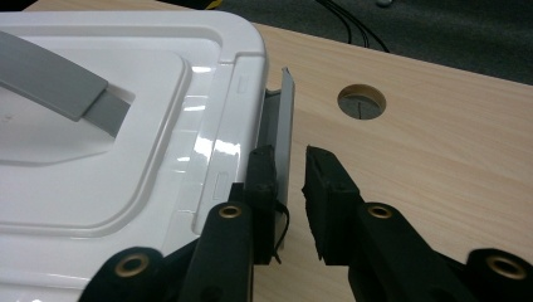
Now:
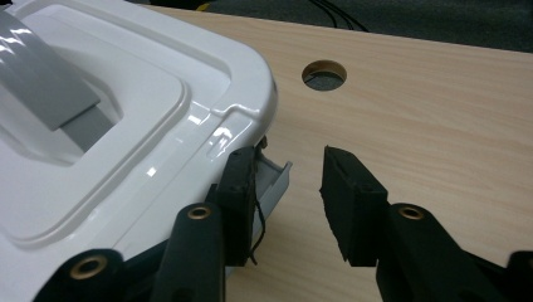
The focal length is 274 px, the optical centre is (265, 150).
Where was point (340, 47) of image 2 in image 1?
[378, 71]
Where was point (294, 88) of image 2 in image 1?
[329, 113]
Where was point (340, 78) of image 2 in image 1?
[376, 106]
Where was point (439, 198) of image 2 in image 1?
hidden
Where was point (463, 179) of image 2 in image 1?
[518, 237]
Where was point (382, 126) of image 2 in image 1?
[426, 166]
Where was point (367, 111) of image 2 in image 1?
[409, 147]
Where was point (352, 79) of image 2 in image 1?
[392, 109]
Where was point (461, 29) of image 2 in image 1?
[477, 49]
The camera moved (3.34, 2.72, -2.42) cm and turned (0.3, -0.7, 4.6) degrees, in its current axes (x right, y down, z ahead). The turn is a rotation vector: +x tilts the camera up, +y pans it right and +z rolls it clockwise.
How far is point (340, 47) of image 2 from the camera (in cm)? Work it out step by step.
In image 1: (378, 71)
Lens distortion: small
With the camera's turn undone = (378, 71) rotated by (-0.3, 0.7, -4.6) degrees = (375, 63)
Disparity in x = 375 - 340 = 35 px
Pixels from centre = 375 - 265 = 110 px
Depth = (focal length * move right - pixels from centre * move ahead) / disparity = (274 * 3.34 - 110 * (-2.42)) / 35 = (915.16 - (-266.2)) / 35 = 1181.36 / 35 = 33.8 cm
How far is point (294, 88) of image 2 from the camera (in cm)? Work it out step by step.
In image 1: (329, 113)
Lens distortion: small
With the camera's turn undone = (329, 113) rotated by (-0.3, 0.7, -4.6) degrees = (329, 109)
Disparity in x = 329 - 294 = 35 px
Pixels from centre = 329 - 265 = 64 px
Depth = (focal length * move right - pixels from centre * move ahead) / disparity = (274 * 3.34 - 64 * (-2.42)) / 35 = (915.16 - (-154.88)) / 35 = 1070.04 / 35 = 30.6 cm
